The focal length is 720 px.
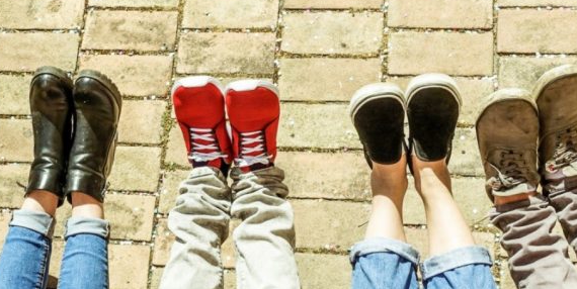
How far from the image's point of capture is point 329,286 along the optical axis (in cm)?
284

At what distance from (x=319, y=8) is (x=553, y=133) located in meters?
1.12

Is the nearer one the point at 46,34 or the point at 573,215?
the point at 573,215

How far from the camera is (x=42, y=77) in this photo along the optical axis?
9.26ft

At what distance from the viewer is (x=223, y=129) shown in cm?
277

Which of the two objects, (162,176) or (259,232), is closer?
(259,232)

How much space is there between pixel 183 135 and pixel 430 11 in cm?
121

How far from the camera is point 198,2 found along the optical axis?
3248 millimetres

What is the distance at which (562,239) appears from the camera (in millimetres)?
2481

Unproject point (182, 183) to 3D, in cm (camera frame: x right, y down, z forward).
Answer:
(-39, 14, 262)

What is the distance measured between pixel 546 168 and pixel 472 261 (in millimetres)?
590

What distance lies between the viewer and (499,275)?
9.27 feet

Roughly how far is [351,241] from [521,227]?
0.67 m

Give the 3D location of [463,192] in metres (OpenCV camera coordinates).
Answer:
(0.70, 0.19, 2.93)

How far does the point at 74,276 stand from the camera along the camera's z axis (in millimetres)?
2391

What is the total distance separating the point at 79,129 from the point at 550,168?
1.77 meters

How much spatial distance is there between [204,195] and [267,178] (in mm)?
239

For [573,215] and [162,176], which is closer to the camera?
[573,215]

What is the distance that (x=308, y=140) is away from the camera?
9.92 ft

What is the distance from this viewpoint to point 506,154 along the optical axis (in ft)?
8.81

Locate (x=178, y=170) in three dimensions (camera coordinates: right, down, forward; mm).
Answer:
(-466, 109, 3006)
